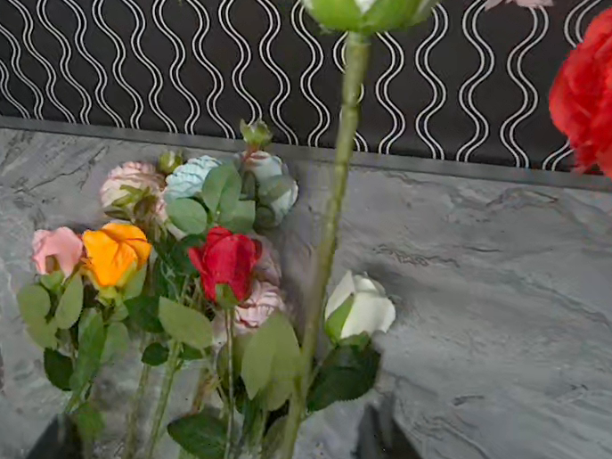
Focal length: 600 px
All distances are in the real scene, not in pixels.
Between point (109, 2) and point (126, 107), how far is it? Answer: 15.2 cm
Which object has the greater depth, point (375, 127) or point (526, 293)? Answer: point (375, 127)
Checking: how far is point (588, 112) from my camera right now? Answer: 24.2 cm
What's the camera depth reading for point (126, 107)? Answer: 75.3 cm
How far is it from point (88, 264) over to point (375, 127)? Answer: 33.4 cm
